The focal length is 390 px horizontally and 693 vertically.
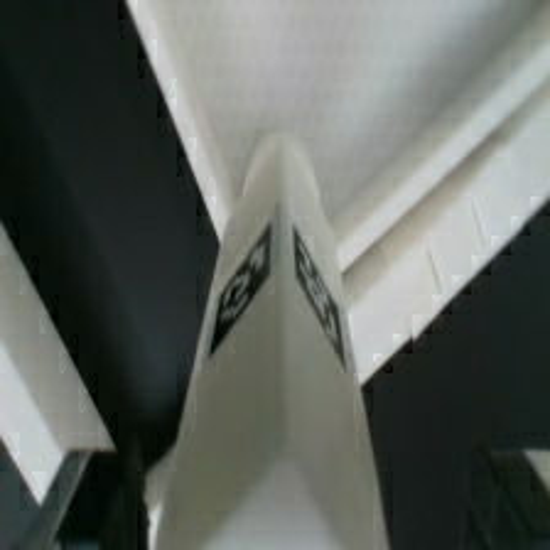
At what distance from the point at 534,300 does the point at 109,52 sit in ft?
0.709

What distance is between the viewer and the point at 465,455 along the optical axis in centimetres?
21.3

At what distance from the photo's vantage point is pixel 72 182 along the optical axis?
0.187 metres

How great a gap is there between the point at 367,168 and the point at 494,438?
113mm

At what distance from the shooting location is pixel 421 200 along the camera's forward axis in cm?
16.8

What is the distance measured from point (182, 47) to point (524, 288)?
178 mm

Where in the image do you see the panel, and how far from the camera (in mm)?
(418, 123), 177 mm

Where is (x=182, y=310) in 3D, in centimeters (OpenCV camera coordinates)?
(-4.9, 1.2, 19.9)

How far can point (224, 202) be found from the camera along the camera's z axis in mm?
181

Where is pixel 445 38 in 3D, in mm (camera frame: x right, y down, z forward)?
(73, -57, 171)

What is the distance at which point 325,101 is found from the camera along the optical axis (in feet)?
0.579

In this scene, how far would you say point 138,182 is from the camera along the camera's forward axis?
187mm

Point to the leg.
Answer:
(276,320)

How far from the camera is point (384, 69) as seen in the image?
0.570 feet

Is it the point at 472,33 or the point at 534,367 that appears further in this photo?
the point at 534,367

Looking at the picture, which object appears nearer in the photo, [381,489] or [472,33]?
[472,33]

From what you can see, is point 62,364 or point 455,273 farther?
point 62,364

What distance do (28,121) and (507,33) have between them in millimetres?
218

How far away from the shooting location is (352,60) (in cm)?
17.3
